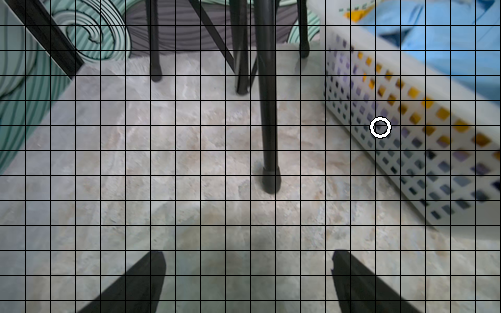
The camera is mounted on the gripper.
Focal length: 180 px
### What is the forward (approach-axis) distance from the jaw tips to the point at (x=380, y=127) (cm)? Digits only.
8.8

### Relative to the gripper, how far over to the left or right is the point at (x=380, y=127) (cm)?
right 11.7

